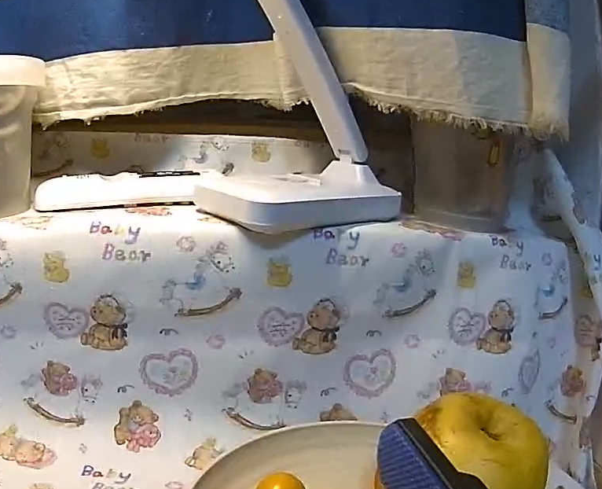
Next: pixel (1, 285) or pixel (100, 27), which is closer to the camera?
Pixel (1, 285)
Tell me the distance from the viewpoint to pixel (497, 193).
Around 0.331 m
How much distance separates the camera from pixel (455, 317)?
Around 0.319 m
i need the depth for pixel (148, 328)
Around 0.277 m
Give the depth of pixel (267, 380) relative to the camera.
Around 0.300 m
